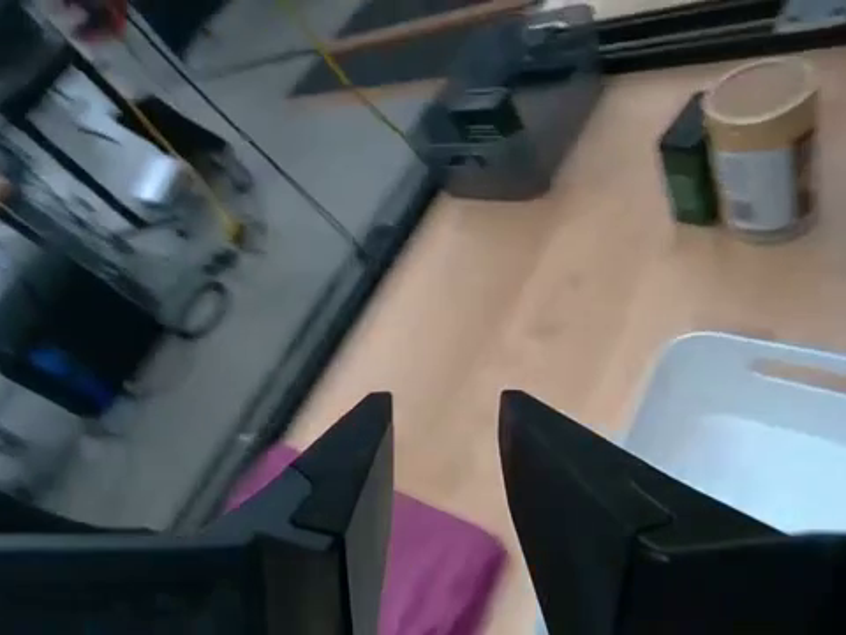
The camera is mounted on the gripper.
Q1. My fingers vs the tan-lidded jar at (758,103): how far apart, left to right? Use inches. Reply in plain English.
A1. From here, 8.5 in to the right.

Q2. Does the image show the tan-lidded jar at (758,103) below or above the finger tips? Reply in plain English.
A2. In the image, the tan-lidded jar at (758,103) is above the finger tips.

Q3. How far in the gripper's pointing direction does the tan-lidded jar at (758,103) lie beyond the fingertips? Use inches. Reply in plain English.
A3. I'd say 10.7 in.

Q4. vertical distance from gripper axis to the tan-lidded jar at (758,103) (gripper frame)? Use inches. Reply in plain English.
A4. Approximately 2.5 in up.

